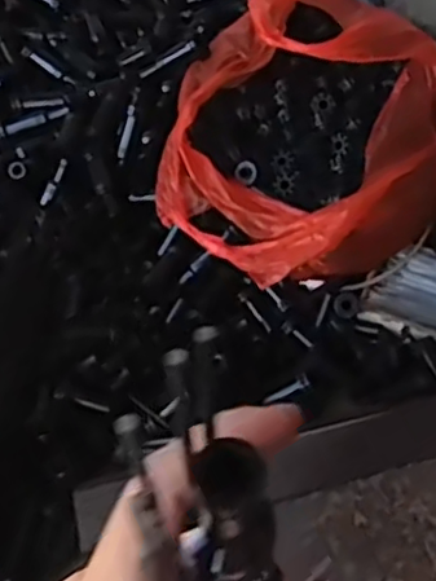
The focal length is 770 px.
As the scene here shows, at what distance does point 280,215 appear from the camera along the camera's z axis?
0.568m

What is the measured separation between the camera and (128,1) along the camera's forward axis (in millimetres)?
744

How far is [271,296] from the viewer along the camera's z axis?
597 mm

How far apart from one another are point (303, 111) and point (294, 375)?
20.6 cm

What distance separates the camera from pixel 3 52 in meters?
0.704

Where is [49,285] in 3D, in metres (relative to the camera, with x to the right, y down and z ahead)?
(-0.122, -0.008, 0.598)

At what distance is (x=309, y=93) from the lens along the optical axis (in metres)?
0.617

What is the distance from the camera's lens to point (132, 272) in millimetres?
612

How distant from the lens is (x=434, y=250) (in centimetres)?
62.0

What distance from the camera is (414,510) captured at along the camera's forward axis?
52.0 centimetres

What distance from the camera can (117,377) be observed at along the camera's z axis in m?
0.561

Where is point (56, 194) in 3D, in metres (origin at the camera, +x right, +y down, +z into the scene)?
(-0.129, -0.080, 0.641)

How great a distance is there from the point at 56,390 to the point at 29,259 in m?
0.112

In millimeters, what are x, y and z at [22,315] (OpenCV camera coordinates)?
(-137, 13, 587)

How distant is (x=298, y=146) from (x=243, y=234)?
0.086m
